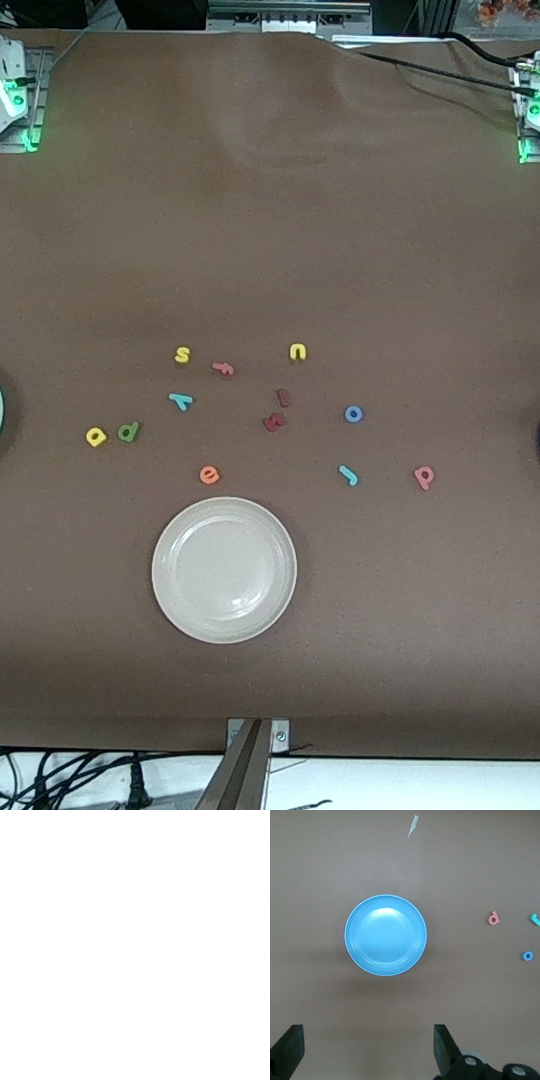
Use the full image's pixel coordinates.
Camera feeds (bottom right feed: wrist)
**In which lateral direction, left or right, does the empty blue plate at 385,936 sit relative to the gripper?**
Right

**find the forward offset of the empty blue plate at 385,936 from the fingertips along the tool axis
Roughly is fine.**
39 centimeters

